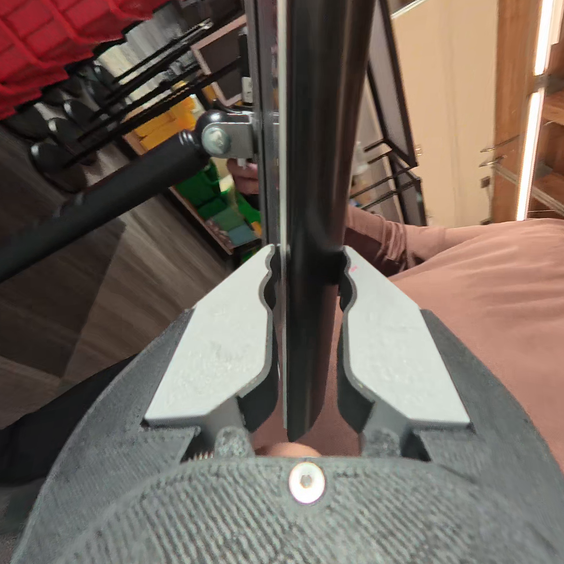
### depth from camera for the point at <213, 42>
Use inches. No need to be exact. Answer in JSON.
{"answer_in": 47}

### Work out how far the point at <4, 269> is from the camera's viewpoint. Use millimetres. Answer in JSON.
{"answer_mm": 280}

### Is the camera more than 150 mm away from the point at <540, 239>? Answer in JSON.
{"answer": true}

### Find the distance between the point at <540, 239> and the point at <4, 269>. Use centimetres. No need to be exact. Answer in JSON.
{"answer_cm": 57}

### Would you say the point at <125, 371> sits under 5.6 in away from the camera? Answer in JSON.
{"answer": true}

